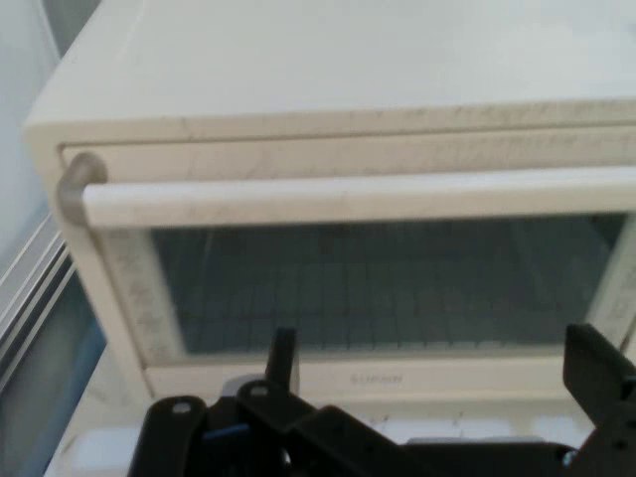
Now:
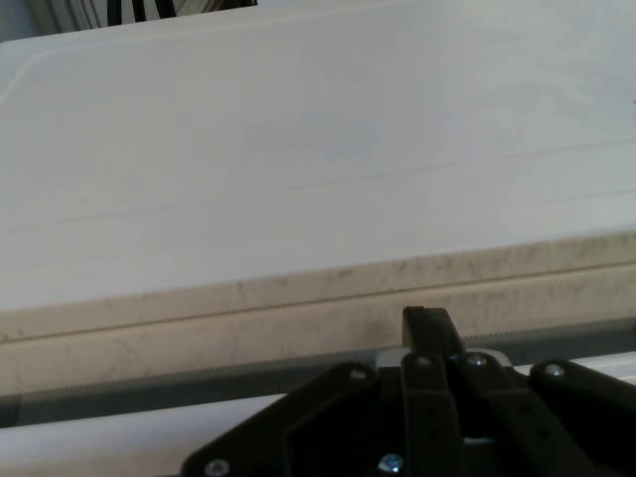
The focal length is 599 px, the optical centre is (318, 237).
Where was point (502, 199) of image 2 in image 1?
[528, 76]
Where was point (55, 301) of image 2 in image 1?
[228, 109]
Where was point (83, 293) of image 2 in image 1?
[246, 107]
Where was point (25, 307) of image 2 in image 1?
[209, 111]
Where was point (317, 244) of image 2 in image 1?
[401, 92]
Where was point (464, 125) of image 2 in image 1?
[505, 33]
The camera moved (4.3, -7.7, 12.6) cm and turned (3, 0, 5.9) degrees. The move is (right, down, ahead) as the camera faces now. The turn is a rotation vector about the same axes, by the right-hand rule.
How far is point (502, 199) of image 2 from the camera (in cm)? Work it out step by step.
Same point in image 1: (528, 76)
Lens distortion: small
Corrected for the turn = (528, 76) rotated by (-3, 0, -5.9) degrees = (509, 89)
Parallax in y = 89 − 199 = -110 px
Pixels from centre = 89 − 237 = -148 px
Depth = (focal length × move down − pixels from centre × move ahead) ÷ parallax = (599 × (-7.7) − (-148) × 12.6) ÷ (-110) = (-4612.3 − (-1864.8)) ÷ (-110) = -2747.5 ÷ (-110) = 25.0 cm
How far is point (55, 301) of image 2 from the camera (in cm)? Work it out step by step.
Same point in image 1: (228, 109)
Lens distortion: small
Corrected for the turn = (228, 109) rotated by (-3, 0, -5.9) degrees = (218, 151)
Parallax in x = 218 − 55 = 163 px
Pixels from centre = 218 − 318 = -100 px
Depth = (focal length × move right − pixels from centre × move ahead) ÷ parallax = (599 × 4.3 − (-100) × 12.6) ÷ 163 = (2575.7 − (-1260)) ÷ 163 = 3835.7 ÷ 163 = 23.5 cm
